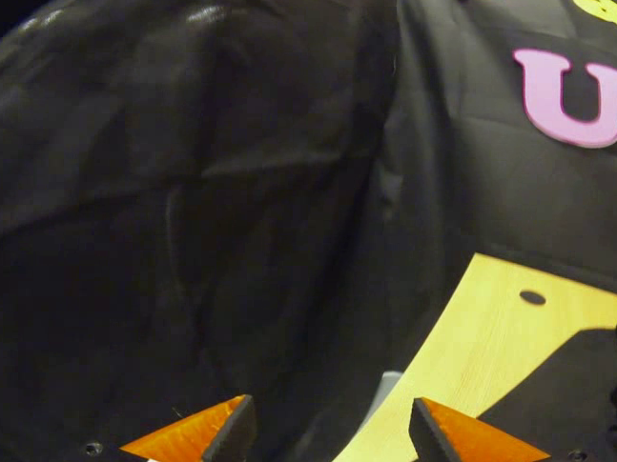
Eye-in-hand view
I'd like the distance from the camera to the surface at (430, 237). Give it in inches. approximately 32.0 in
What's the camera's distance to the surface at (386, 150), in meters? approximately 0.784 m
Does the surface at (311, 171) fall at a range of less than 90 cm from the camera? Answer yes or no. yes
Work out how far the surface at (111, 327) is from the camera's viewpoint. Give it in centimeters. approximately 20.1 cm
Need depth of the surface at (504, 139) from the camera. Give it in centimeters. approximately 62.4 cm
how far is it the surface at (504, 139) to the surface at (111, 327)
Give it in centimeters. approximately 86.2 cm
